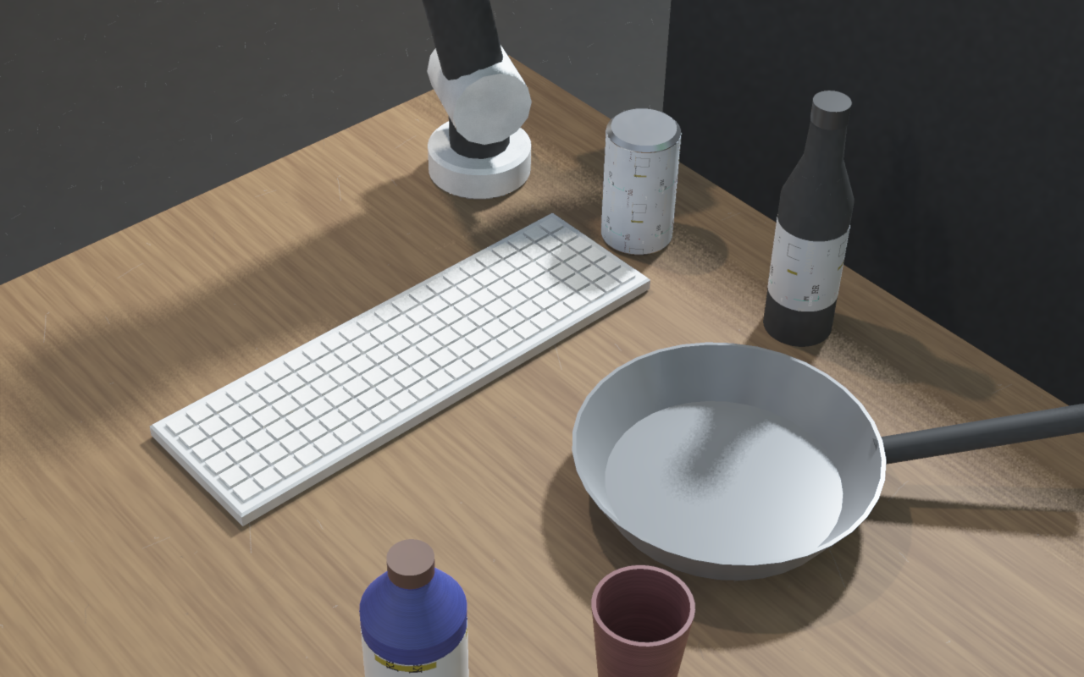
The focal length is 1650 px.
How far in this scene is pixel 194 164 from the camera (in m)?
2.65

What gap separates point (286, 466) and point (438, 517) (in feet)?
0.41

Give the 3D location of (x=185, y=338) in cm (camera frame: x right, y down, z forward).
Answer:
(-30.6, 0.0, 142.1)

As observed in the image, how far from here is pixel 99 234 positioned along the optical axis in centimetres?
250.9

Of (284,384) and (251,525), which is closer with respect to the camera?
(251,525)

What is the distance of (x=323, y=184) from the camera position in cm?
159.1

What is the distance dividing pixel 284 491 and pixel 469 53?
1.479 ft

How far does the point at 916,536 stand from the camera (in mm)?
1262

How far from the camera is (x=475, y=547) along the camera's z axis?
124.7 cm

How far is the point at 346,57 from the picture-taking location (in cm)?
289.5

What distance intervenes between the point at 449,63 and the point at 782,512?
520 millimetres

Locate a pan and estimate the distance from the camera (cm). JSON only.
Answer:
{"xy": [751, 456], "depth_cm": 131.9}

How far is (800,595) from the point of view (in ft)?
4.00

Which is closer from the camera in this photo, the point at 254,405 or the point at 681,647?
the point at 681,647

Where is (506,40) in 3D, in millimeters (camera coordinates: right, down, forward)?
(-64, -532, 2948)

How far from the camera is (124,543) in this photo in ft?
4.08

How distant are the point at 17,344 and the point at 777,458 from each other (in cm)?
64.8

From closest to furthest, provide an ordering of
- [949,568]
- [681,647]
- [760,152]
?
[681,647] → [949,568] → [760,152]
